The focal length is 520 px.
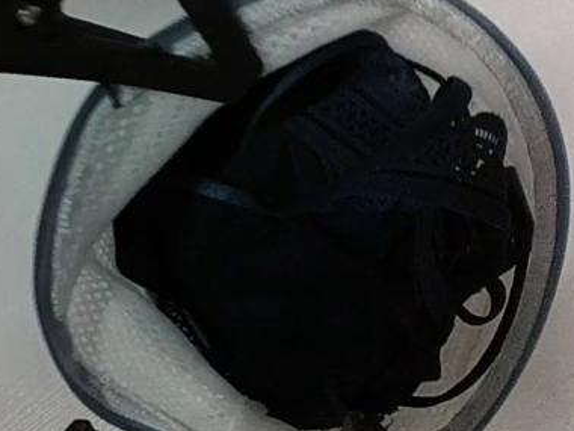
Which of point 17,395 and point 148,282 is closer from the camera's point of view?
point 148,282

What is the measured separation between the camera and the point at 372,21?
141mm

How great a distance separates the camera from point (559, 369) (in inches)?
8.89

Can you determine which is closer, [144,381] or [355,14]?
[355,14]

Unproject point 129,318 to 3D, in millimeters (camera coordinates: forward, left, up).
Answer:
(167, 52, -35)

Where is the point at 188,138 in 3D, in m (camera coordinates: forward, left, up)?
(0.175, 0.034, 0.027)

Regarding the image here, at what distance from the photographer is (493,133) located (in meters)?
0.153

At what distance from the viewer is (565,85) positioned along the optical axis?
10.49 inches

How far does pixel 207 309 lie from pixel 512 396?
0.509 ft

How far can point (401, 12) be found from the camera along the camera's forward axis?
0.138 metres

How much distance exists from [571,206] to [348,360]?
160 mm

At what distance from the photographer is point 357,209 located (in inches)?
6.48

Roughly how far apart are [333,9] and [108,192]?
8.7 centimetres

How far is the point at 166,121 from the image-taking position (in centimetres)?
15.5

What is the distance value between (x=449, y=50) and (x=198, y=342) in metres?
0.128

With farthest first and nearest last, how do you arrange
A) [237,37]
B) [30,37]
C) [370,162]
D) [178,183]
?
[178,183], [370,162], [237,37], [30,37]

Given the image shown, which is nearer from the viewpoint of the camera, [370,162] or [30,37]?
[30,37]

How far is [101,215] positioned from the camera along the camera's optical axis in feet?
0.516

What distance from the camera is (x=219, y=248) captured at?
7.03 inches

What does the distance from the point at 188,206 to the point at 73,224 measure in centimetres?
4.4

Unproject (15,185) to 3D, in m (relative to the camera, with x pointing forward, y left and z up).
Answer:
(0.302, 0.174, 0.018)

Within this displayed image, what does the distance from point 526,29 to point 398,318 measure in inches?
8.46

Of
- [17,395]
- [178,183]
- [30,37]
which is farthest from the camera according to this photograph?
[17,395]
